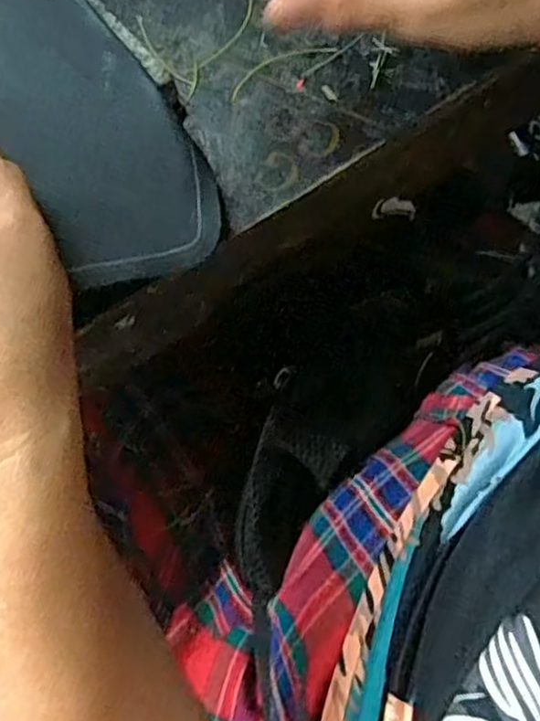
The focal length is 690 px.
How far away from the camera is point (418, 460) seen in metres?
0.34

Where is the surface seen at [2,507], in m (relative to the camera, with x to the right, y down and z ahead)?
(-0.077, 0.041, 0.204)

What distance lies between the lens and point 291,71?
0.993 ft

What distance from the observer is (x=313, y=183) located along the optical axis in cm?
28.8

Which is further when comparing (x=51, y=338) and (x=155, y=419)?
(x=155, y=419)

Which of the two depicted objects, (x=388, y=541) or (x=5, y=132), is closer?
(x=5, y=132)

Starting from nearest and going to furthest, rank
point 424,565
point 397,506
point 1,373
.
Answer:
point 1,373
point 424,565
point 397,506

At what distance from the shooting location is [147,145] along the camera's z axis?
274 millimetres

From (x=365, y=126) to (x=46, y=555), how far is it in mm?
212

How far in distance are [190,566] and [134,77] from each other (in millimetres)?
275

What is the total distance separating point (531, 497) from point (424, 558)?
4.9 cm

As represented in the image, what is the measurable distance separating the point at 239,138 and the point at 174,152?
0.112 ft

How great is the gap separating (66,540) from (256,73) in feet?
0.70

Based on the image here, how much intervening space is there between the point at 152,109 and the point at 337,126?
0.269 feet

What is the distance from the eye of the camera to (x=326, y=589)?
31.9cm

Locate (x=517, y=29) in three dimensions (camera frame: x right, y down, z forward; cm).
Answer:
(8.9, -11.9, 23.8)

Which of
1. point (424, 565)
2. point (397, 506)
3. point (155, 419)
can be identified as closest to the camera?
point (424, 565)

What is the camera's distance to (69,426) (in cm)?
21.5

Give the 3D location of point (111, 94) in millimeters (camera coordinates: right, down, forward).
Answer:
(-66, -111, 275)

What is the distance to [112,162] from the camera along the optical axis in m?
0.27

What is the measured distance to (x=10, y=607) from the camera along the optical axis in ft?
0.67

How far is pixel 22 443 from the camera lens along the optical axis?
8.05 inches

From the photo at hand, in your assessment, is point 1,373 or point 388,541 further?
point 388,541
